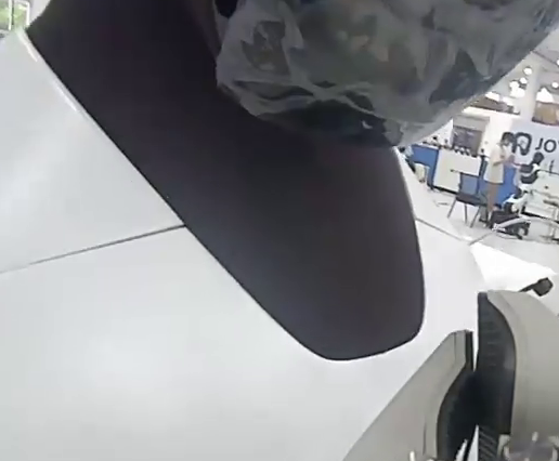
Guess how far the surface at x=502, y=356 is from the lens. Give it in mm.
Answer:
Around 100 mm
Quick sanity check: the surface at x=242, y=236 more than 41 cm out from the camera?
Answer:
No
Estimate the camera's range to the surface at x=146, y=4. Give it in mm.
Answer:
Around 196 mm
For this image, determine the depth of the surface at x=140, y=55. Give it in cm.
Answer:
Around 20.1 cm
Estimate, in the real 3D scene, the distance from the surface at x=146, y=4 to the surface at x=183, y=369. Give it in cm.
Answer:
Around 11.8 cm
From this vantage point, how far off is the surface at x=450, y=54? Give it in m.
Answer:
Around 0.162 m
